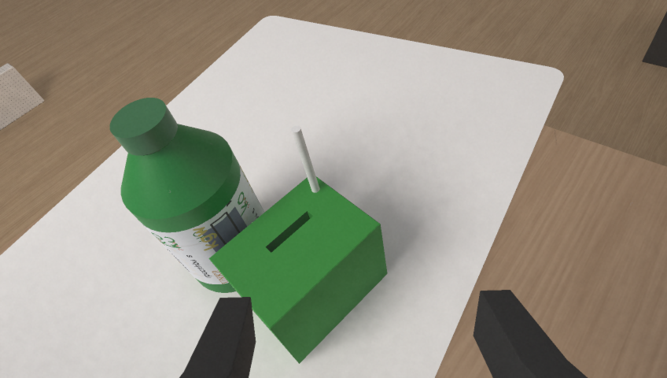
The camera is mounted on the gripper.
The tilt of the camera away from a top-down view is 39 deg.
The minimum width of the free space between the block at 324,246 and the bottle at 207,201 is 0.6 cm.
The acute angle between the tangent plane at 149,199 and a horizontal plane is 53 deg.
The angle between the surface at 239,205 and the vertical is 0 deg.
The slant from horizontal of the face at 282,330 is 90 deg.
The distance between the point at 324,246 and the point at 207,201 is 7.0 cm.
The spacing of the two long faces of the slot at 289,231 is 0.6 cm.
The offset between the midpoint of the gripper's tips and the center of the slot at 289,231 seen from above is 10.3 cm.
